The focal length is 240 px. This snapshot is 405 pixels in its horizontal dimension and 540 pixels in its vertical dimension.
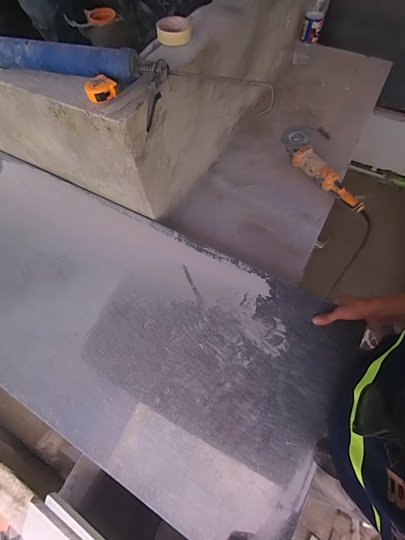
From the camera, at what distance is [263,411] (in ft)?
1.833

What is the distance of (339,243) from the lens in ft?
5.642

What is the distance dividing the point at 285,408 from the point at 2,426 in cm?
154.0

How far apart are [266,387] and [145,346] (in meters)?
0.319

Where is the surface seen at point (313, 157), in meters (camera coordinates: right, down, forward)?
(0.410, -0.416, 0.894)

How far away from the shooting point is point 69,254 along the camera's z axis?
0.758 metres

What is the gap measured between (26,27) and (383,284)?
107.61 inches

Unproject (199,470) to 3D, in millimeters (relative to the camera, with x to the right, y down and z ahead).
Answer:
(-6, 446, 539)

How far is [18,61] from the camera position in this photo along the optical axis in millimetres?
562

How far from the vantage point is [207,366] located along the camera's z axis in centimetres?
60.6

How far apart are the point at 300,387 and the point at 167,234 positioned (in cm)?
54.1

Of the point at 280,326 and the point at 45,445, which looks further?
the point at 45,445

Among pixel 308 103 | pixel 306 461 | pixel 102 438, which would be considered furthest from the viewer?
pixel 308 103

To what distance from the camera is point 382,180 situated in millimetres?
1959

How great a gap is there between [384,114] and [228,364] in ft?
7.073

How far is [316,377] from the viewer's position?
1.871ft

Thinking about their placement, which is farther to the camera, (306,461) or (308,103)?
(308,103)

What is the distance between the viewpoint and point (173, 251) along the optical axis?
71.9 centimetres

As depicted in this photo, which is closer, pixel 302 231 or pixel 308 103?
pixel 302 231

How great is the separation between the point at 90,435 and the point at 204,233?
2.071 ft

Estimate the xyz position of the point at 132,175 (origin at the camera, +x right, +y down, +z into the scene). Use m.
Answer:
(-0.180, -0.243, 0.625)

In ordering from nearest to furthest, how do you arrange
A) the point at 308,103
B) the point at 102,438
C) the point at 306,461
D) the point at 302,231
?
the point at 306,461 → the point at 102,438 → the point at 302,231 → the point at 308,103

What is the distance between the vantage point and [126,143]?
53.6cm
